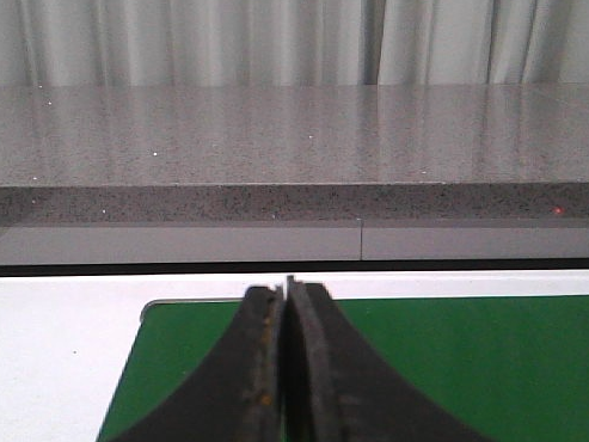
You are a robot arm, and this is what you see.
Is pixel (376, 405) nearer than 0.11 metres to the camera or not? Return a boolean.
True
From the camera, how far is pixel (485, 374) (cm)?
Approximately 33.8 centimetres.
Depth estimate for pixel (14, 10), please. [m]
Estimated at 1.025 metres.
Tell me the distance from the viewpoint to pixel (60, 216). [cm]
About 57.7 centimetres from the camera.
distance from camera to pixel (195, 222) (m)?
It's about 0.584 metres away.
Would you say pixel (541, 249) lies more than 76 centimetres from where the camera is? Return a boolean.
False
